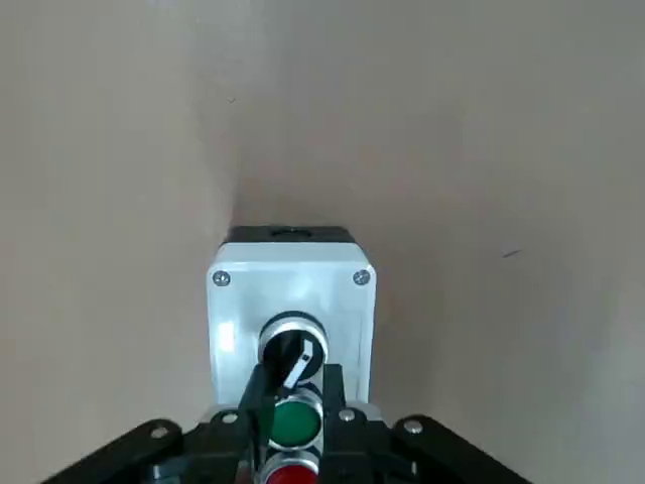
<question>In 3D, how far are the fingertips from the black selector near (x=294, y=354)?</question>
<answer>1.3 cm.</answer>
